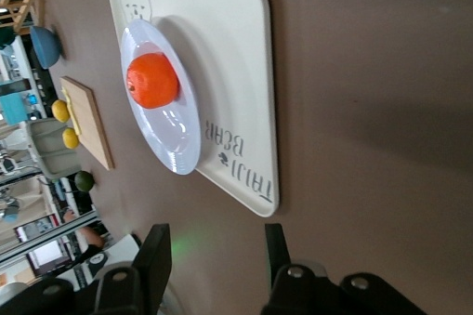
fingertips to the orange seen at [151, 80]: 328 millimetres.
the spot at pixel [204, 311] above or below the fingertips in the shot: Below.
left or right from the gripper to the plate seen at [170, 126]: Left.
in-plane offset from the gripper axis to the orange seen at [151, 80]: Left by 99 millimetres, up by 62 millimetres.
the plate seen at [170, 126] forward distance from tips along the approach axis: 381 millimetres.
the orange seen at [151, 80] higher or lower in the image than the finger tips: Higher.
